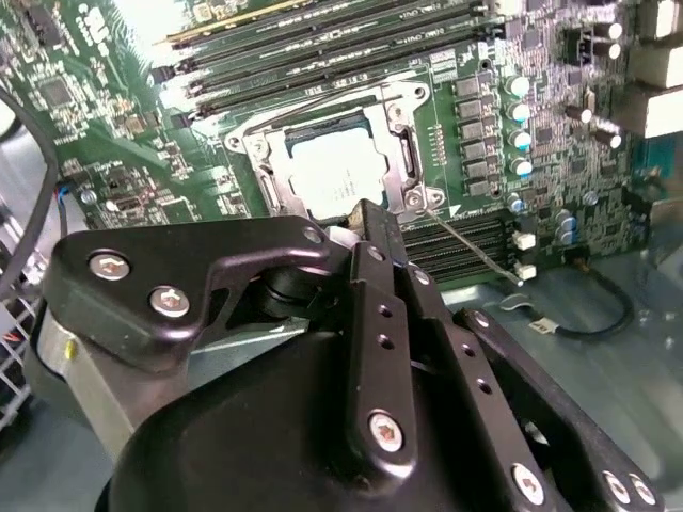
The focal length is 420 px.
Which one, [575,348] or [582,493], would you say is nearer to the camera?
[582,493]

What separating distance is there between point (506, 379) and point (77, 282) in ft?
0.323

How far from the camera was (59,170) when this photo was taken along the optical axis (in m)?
0.221

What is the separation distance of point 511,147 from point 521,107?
0.023 meters

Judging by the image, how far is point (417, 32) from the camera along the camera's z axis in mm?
189

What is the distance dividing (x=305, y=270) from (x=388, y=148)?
0.390ft

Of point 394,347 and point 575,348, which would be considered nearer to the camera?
point 394,347

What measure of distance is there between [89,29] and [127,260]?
0.169 meters

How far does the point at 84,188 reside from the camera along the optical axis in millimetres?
227

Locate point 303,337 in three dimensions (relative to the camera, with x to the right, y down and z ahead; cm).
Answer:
(-0.8, 1.8, 8.8)

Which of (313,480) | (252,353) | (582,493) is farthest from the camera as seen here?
(252,353)

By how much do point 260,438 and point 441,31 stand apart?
188mm

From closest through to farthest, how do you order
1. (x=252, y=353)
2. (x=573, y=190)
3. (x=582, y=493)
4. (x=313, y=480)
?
(x=313, y=480)
(x=582, y=493)
(x=573, y=190)
(x=252, y=353)

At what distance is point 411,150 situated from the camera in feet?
0.705

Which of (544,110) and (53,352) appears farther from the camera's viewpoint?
(544,110)

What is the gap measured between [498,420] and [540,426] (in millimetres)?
29

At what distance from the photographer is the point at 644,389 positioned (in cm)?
17.8

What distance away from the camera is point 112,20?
0.613 feet

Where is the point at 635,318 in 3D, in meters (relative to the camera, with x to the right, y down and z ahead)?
(0.145, 0.032, 0.205)

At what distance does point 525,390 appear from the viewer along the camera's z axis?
10.4 centimetres

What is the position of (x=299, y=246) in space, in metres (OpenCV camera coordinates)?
(-0.010, -0.001, 0.108)

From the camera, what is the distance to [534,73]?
0.199 metres

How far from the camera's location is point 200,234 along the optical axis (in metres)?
0.093
